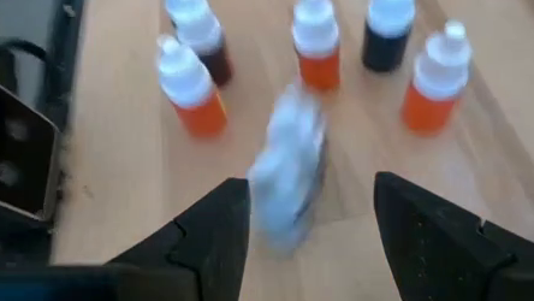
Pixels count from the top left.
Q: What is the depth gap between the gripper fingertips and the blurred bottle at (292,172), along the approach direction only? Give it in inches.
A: approx. 0.6 in
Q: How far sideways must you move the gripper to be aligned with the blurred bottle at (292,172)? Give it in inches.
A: 0.2 in left
